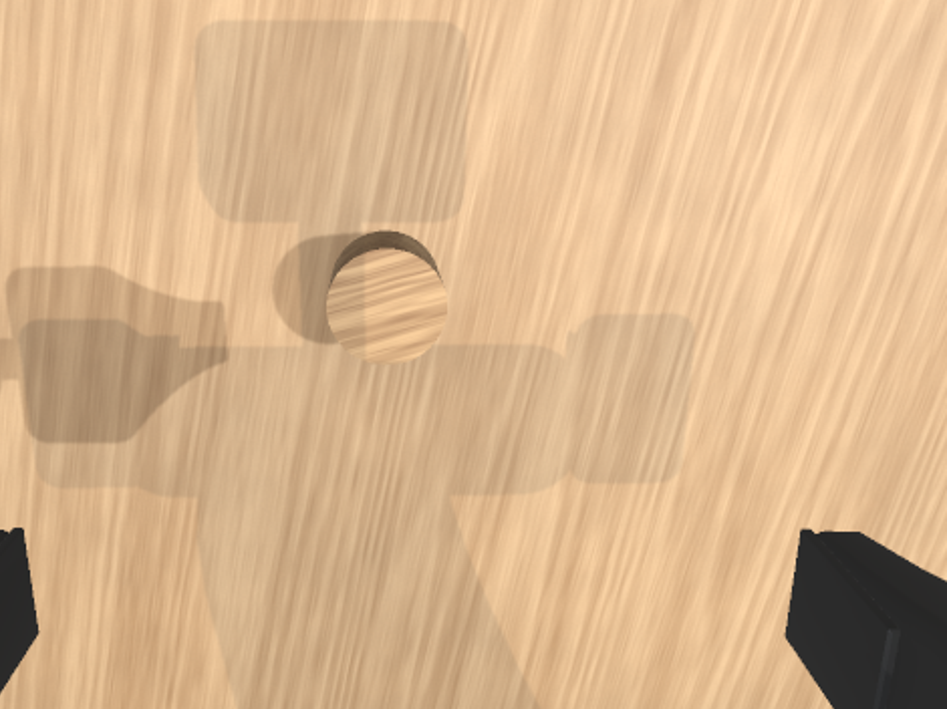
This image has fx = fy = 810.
[request] what move, relative to the hand itself, reaches the cylinder near x=385, y=299
Answer in cm. A rough figure will do.
[reply] left 1 / up 0 / forward 14
